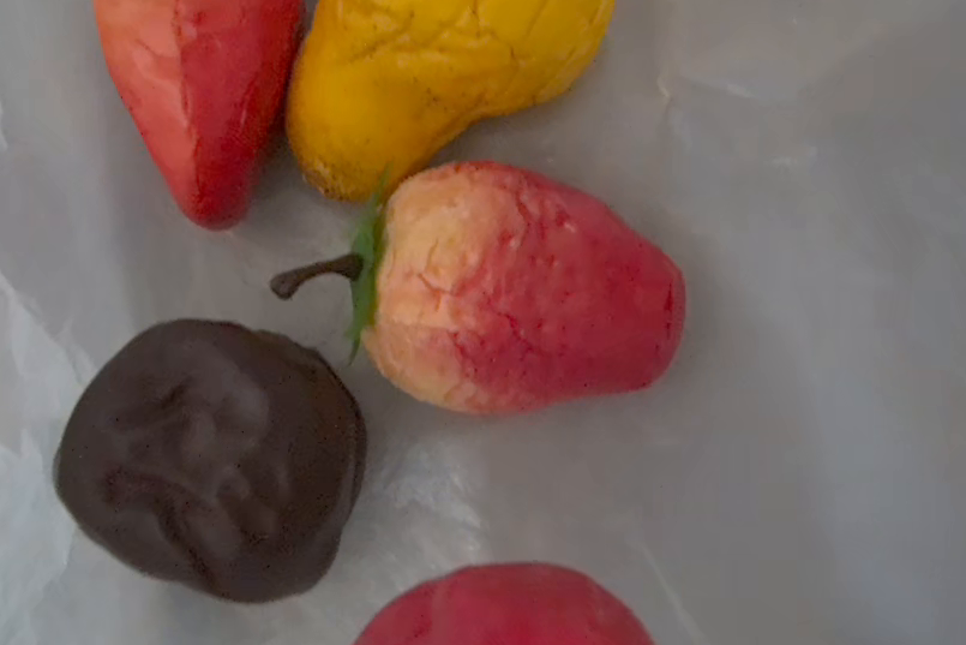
**If a robot mixed up left and right and fetched what it thought was the right one of the long strawberry seen at 191,13 and the plump strawberry seen at 523,286 in this image, which would it bring, the plump strawberry seen at 523,286 or the long strawberry seen at 191,13?**
The long strawberry.

**Once the image is turned upside down by a half-turn rotation, is the long strawberry seen at 191,13 on the right or left of the plump strawberry seen at 523,286?**
Right.

